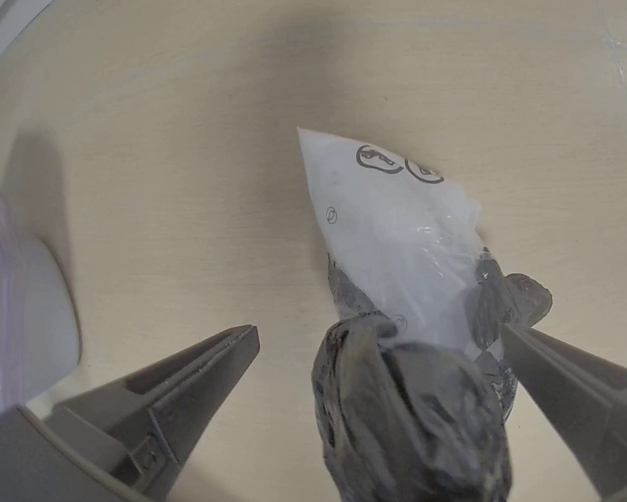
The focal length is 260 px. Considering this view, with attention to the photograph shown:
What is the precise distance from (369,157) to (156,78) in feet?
0.749

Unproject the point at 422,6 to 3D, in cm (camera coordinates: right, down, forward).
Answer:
(7.7, -19.1, 13.9)

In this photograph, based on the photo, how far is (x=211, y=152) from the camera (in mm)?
196

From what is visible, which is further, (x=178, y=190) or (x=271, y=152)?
(x=178, y=190)

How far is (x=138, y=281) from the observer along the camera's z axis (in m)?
0.233

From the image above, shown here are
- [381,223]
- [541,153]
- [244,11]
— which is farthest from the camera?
[244,11]

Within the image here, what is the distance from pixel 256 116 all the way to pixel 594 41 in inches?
12.67

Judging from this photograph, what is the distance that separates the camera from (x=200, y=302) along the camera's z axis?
219 millimetres

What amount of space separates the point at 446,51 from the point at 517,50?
6.5 cm

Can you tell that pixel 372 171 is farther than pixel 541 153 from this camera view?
No

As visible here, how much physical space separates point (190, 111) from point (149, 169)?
0.206ft

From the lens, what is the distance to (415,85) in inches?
6.05

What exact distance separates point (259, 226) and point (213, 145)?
7.4cm

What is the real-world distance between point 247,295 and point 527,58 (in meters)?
0.295

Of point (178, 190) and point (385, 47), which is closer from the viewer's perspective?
point (385, 47)

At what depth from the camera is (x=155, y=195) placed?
214 mm

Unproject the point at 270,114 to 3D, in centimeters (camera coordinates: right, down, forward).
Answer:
(-3.6, -9.9, 18.1)

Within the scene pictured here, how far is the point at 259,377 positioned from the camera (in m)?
0.219

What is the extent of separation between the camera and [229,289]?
210 millimetres

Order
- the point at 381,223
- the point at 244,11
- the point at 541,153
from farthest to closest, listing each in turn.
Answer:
1. the point at 244,11
2. the point at 541,153
3. the point at 381,223

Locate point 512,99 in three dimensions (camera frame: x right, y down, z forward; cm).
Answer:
(14.5, -11.0, 13.8)

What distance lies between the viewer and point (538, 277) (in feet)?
0.510

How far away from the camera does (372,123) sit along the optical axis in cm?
16.6
